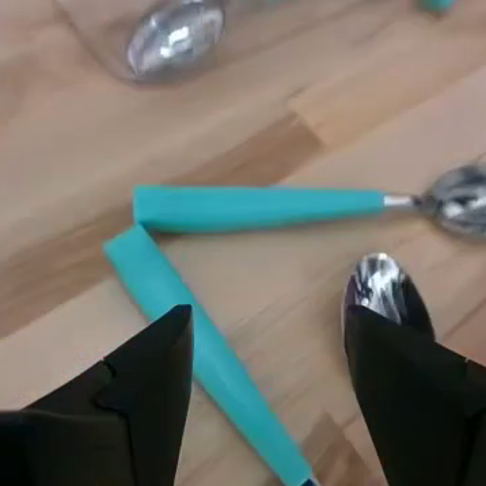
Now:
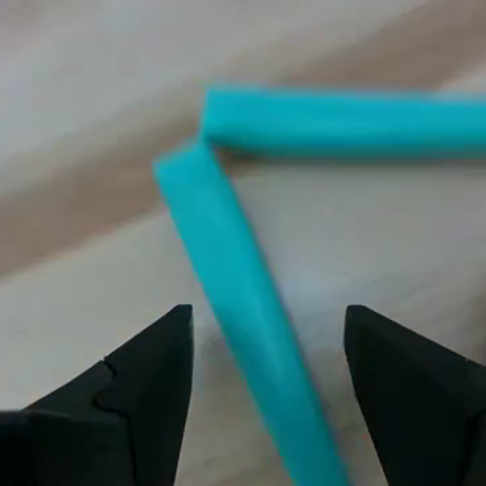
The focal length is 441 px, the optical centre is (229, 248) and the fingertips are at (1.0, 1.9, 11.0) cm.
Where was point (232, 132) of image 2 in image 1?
[159, 218]
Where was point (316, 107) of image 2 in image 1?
[213, 199]
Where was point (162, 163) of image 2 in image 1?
[110, 243]
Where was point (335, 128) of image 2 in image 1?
[227, 212]
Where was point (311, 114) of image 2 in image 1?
[210, 204]
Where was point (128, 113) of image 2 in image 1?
[63, 207]
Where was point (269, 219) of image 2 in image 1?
[192, 277]
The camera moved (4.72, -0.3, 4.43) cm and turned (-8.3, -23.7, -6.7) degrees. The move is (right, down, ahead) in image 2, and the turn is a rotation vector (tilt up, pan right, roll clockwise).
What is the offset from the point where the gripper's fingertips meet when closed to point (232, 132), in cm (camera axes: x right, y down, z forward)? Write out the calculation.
Same point in image 1: (159, 218)
Lens distortion: small
Corrected for the turn = (159, 218) rotated by (8.3, 23.7, 6.7) degrees = (353, 153)
Shift in x = 353 − 232 = 121 px
Pixels from centre = 353 − 229 = 124 px
Depth = (focal length × move right − pixels from centre × move ahead) / shift = (441 × 4.72 − 124 × 4.43) / 121 = (2081.52 − 549.32) / 121 = 1532.2 / 121 = 12.7 cm
Right of the camera = (x − centre x) × depth / focal length = (232 − 229) × 12.7 / 441 = 0.1 cm
Down from the camera = (y − centre y) × depth / focal length = (132 − 248) × 12.7 / 441 = -3.3 cm
From the fingertips = (right, down, depth) − fingertips = (0.1, -3.3, 12.7) − (1.0, 1.9, 11.0) = (-0.9, -5.2, 1.7) cm
Would the fingertips close on that exact spot? no
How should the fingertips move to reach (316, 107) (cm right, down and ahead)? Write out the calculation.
Same point in image 1: (213, 199)
Lens distortion: small
Corrected for the turn = (213, 199) rotated by (8.3, 23.7, 6.7) degrees = (417, 135)
Shift in x = 417 − 316 = 101 px
Pixels from centre = 417 − 229 = 188 px
Depth = (focal length × move right − pixels from centre × move ahead) / shift = (441 × 4.72 − 188 × 4.43) / 101 = (2081.52 − 832.84) / 101 = 1248.68 / 101 = 12.4 cm
Right of the camera = (x − centre x) × depth / focal length = (316 − 229) × 12.4 / 441 = 2.4 cm
Down from the camera = (y − centre y) × depth / focal length = (107 − 248) × 12.4 / 441 = -4.0 cm
From the fingertips = (right, down, depth) − fingertips = (2.4, -4.0, 12.4) − (1.0, 1.9, 11.0) = (1.4, -5.9, 1.4) cm
Would the fingertips close on that exact spot? no
